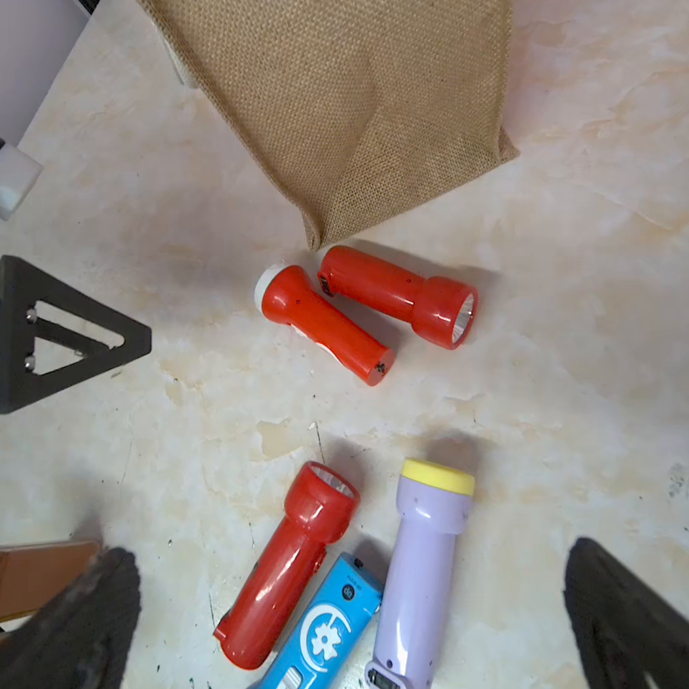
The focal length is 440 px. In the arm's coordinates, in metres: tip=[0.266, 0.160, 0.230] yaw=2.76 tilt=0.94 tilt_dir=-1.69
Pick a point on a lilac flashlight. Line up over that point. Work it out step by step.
Lilac flashlight: at (434, 489)
Going straight down, the gripper lands at: (464, 548)
Gap right in the picture ≈ -0.009 m
Gap up in the picture ≈ 0.030 m
Picture right, in the arm's axes = (cos(yaw), sin(yaw)) = (cos(2.76), sin(2.76)) = (-0.928, 0.372)
Picture up, in the arm's axes = (-sin(yaw), cos(yaw)) = (-0.372, -0.928)
Move = gap right × picture right + gap up × picture up = -0.009 × (-0.928, 0.372) + 0.030 × (-0.372, -0.928) = (-0.003, -0.031) m
Goal = tip + move = (0.266, 0.160) + (-0.003, -0.031) = (0.263, 0.129) m
Length of the move = √((-0.003)² + (-0.031)²) = 0.031 m
Lined up before the move (within 0.02 m)? 0.031 ≥ 0.02, so no
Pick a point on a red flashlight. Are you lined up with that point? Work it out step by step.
Red flashlight: at (321, 502)
Going straight down, the gripper lands at: (464, 548)
Gap right in the picture ≈ -0.082 m
Gap up in the picture ≈ 0.024 m
Picture right, in the arm's axes = (cos(yaw), sin(yaw)) = (cos(2.76), sin(2.76)) = (-0.928, 0.372)
Picture up, in the arm's axes = (-sin(yaw), cos(yaw)) = (-0.372, -0.928)
Move = gap right × picture right + gap up × picture up = -0.082 × (-0.928, 0.372) + 0.024 × (-0.372, -0.928) = (0.067, -0.053) m
Goal = tip + move = (0.266, 0.160) + (0.067, -0.053) = (0.333, 0.107) m
Length of the move = √(0.067² + (-0.053)²) = 0.085 m
Lined up (within 0.02 m)? 0.085 ≥ 0.02, so no
